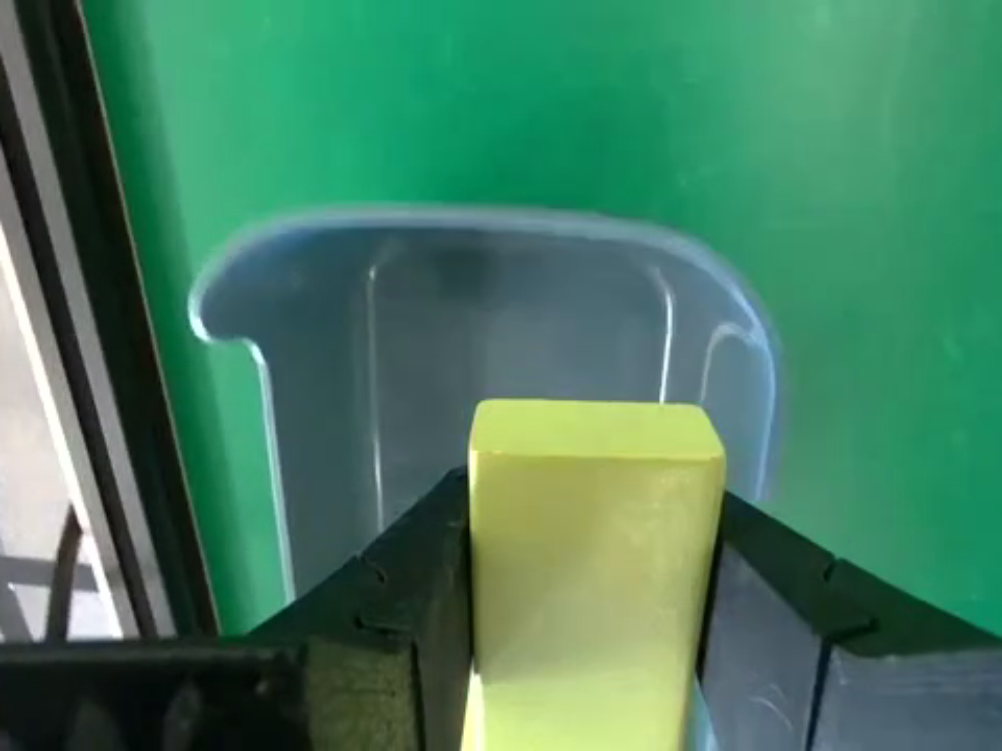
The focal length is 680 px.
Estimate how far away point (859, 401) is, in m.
0.166
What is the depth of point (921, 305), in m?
0.157
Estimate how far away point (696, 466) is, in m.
0.074
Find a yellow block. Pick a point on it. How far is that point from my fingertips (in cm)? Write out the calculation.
Where the fingertips would meet: pixel (577, 499), depth ~ 11.0 cm
Yellow block: pixel (595, 470), depth ~ 7.4 cm
Ahead = object depth - fingertip depth = 7.4 - 11.0 = -3.6 cm
Right of the fingertips ~ -0.1 cm
Down from the fingertips ~ -0.9 cm
Distance = sqrt(ahead**2 + right**2 + down**2) = sqrt((-3.6)**2 + (-0.1)**2 + (-0.9)**2) = 3.7 cm
